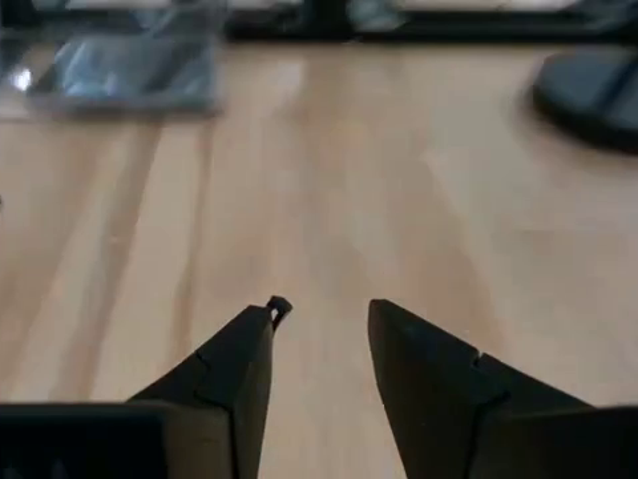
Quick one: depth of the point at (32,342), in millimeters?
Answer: Approximately 236 mm.
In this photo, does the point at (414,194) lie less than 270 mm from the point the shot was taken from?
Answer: no
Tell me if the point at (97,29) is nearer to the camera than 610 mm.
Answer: yes
